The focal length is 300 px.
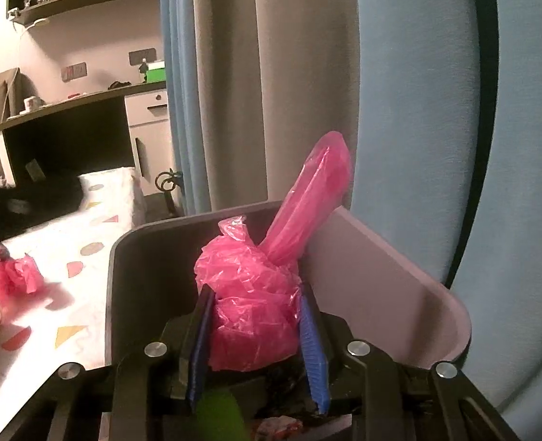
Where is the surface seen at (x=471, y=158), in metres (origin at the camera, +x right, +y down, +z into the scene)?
(0.131, -0.040, 0.159)

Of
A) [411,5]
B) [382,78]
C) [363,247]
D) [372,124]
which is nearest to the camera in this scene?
[411,5]

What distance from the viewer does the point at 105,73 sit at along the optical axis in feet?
4.931

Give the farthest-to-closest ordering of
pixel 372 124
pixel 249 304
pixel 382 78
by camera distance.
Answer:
pixel 372 124
pixel 382 78
pixel 249 304

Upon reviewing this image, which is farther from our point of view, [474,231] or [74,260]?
[74,260]

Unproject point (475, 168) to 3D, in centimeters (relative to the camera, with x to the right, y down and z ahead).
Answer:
(13.7, -3.5, 16.2)

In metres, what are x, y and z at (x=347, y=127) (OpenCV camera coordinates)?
(0.081, -0.098, 0.296)

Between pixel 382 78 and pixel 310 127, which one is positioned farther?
pixel 310 127

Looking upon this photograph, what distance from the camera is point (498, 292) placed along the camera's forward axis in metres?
0.136

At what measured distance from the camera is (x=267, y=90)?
31.6 centimetres

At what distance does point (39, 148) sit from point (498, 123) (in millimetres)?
1891

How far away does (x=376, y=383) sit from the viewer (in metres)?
0.063

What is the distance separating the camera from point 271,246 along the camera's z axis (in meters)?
0.124

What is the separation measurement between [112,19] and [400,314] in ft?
6.760

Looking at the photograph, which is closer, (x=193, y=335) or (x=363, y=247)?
(x=193, y=335)

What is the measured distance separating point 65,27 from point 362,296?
2.101 metres

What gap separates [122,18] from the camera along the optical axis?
137.6 centimetres

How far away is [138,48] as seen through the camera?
4.985 feet

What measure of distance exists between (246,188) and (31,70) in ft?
6.255

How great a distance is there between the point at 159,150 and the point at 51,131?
2.297 ft

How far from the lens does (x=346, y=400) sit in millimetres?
63

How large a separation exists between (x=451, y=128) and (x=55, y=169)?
6.075 ft

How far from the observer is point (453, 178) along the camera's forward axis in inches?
6.74
